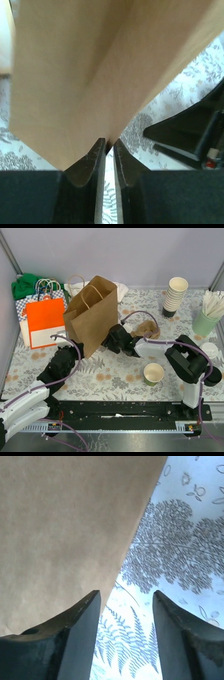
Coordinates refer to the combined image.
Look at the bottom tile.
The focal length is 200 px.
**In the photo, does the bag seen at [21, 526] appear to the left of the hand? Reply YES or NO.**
YES

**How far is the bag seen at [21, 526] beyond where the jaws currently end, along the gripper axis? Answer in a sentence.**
In the gripper's forward direction, the gap from the tips to the bag seen at [21, 526] measures 0.047 metres.

